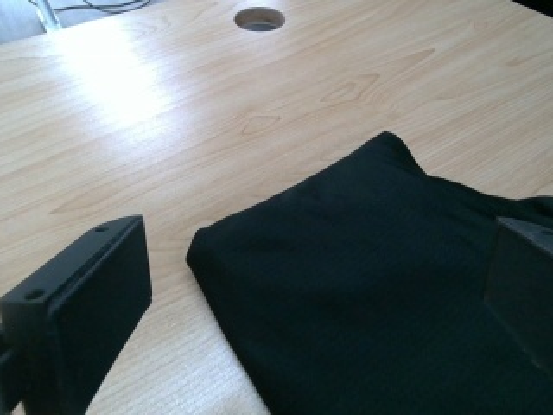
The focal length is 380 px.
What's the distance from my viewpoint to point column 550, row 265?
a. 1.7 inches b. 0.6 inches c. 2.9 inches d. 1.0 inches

c

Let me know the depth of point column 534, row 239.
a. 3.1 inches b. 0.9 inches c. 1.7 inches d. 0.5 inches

a

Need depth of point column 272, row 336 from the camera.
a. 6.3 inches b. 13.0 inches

a

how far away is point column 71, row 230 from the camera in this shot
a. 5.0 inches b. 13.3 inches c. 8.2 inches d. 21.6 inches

c

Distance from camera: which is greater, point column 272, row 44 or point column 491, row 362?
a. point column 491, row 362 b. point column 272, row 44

b

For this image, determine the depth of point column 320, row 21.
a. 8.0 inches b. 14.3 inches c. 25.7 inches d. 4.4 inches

b

